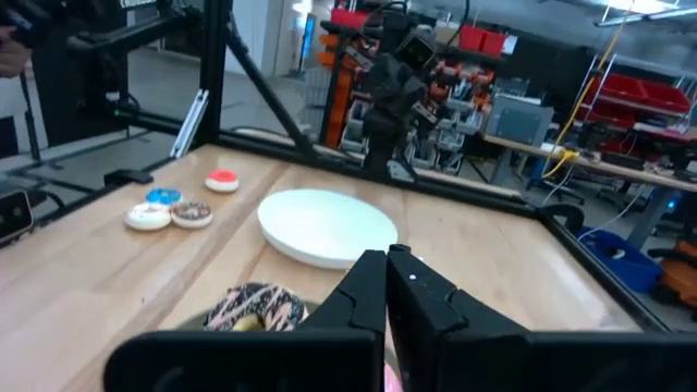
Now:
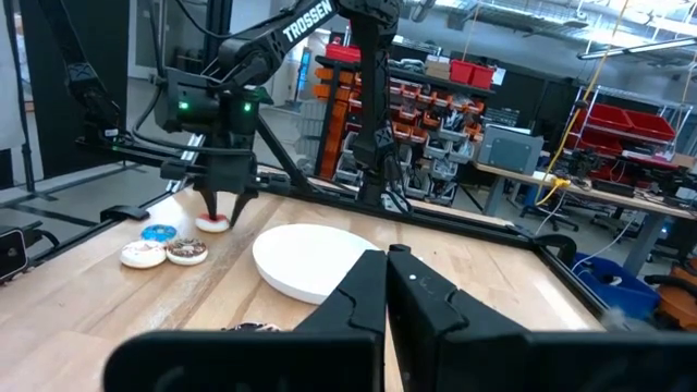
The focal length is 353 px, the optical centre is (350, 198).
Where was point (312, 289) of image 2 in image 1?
[319, 252]
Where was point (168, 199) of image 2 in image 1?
[171, 164]
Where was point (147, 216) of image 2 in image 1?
[151, 180]
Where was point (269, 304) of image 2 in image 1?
[276, 266]
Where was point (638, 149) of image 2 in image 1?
[651, 122]
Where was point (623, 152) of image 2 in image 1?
[635, 125]
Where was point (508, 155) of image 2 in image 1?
[516, 126]
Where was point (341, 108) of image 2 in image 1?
[346, 76]
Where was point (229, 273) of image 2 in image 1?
[234, 236]
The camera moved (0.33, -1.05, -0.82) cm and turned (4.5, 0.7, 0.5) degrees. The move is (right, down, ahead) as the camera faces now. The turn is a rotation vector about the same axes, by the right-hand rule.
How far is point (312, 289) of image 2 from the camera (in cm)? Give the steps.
Match in image 1: (319, 252)
Lens distortion: small
With the camera's turn undone = (319, 252) rotated by (-4.5, -0.7, -0.5) degrees = (315, 281)
Shift in y = 281 - 289 = -8 px, too small to triangulate
Depth ≈ 40.9 cm
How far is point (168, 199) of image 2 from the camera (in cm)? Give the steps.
Match in image 1: (171, 164)
Lens distortion: small
With the camera's turn undone = (171, 164) rotated by (-4.5, -0.7, -0.5) degrees = (166, 193)
Shift in y = 193 - 199 = -6 px, too small to triangulate
Depth ≈ 59.8 cm
